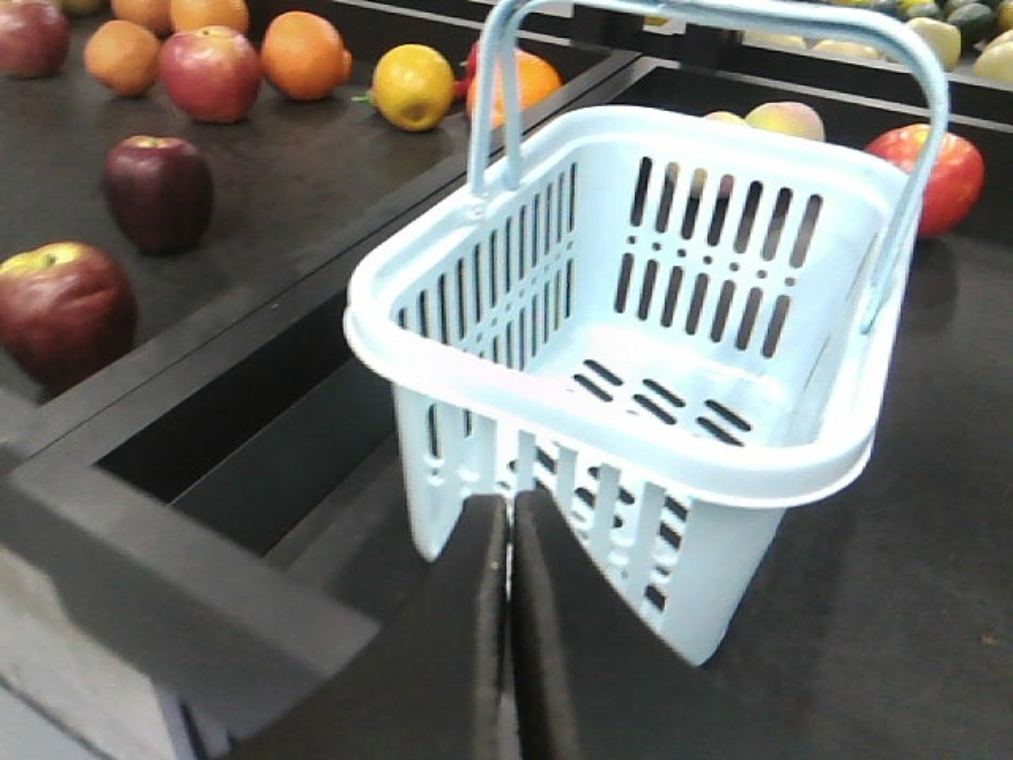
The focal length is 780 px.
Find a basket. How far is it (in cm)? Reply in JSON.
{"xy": [638, 325], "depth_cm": 53.2}
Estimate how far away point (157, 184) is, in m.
0.568
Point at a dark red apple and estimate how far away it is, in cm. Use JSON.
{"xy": [155, 178], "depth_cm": 56.6}
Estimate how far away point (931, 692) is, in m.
0.342
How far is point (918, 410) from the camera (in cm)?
50.2
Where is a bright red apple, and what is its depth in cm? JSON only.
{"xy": [209, 64], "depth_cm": 78.4}
